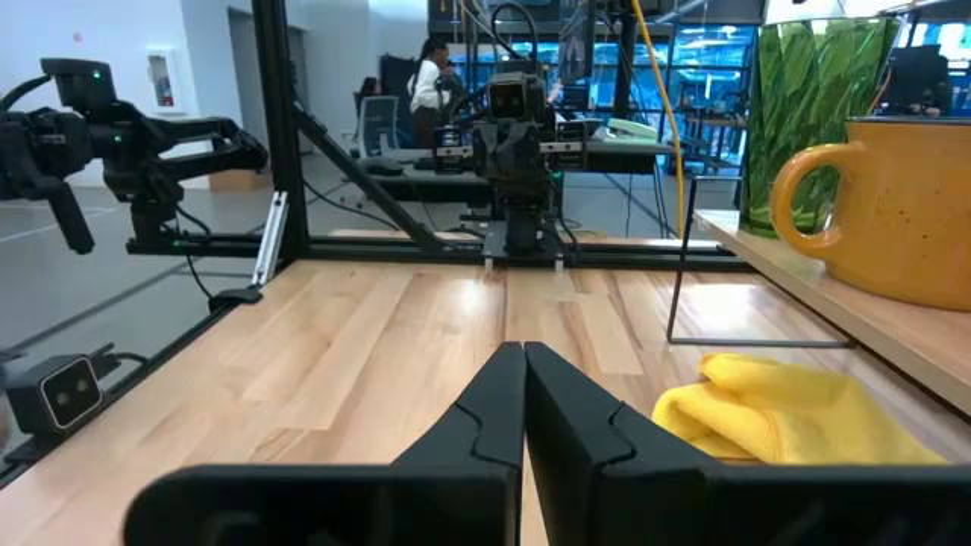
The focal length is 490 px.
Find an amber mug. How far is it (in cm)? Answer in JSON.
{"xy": [891, 244], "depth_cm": 26.6}
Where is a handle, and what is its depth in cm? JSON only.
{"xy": [830, 153], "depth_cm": 28.0}
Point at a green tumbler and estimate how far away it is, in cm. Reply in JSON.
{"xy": [821, 55], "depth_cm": 34.0}
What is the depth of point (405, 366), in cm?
48.3
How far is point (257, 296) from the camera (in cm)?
62.7
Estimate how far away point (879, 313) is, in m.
0.26
